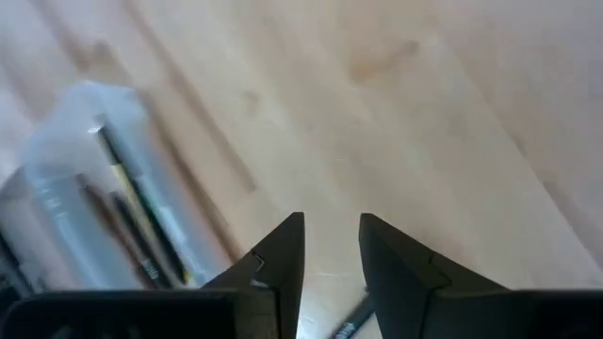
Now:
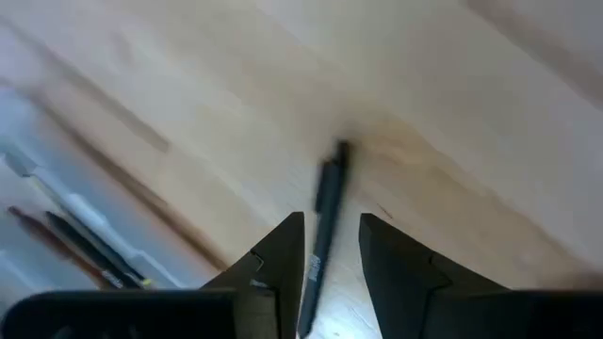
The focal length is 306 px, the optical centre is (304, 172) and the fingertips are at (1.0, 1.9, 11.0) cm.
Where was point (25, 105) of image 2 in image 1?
[139, 109]
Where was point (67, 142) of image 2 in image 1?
[162, 150]
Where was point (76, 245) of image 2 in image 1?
[125, 228]
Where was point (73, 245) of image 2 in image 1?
[122, 227]
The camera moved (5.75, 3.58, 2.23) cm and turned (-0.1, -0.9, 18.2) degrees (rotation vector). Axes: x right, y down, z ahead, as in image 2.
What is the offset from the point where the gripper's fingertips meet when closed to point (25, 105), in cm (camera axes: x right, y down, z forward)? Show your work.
Match in image 1: (139, 109)
Lens distortion: small
Without the rotation = (139, 109) rotated by (0.1, 0.9, -18.2) degrees = (134, 162)
Disparity in x = 134 − 25 = 109 px
Pixels from centre = 134 − 304 = -170 px
Depth = (focal length × move right − pixels from centre × move ahead) ÷ disparity = (306 × 5.75 − (-170) × 2.23) ÷ 109 = (1759.5 − (-379.1)) ÷ 109 = 2138.6 ÷ 109 = 19.6 cm
Right of the camera ≈ -18.1 cm
Down from the camera ≈ -4.3 cm
From the fingertips = (right, down, depth) − fingertips = (-18.1, -4.3, 19.6) − (1.0, 1.9, 11.0) = (-19.1, -6.2, 8.6) cm
Between the fingers? no
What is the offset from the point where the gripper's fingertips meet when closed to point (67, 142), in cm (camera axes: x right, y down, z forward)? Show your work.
Match in image 1: (162, 150)
Lens distortion: small
Without the rotation = (162, 150) rotated by (0.1, 0.9, -18.2) degrees = (168, 194)
Disparity in x = 168 − 67 = 101 px
Pixels from centre = 168 − 304 = -136 px
Depth = (focal length × move right − pixels from centre × move ahead) ÷ disparity = (306 × 5.75 − (-136) × 2.23) ÷ 101 = (1759.5 − (-303.28)) ÷ 101 = 2062.78 ÷ 101 = 20.4 cm
Right of the camera ≈ -16.0 cm
Down from the camera ≈ -2.0 cm
From the fingertips = (right, down, depth) − fingertips = (-16.0, -2.0, 20.4) − (1.0, 1.9, 11.0) = (-17.0, -3.9, 9.4) cm
Between the fingers? no
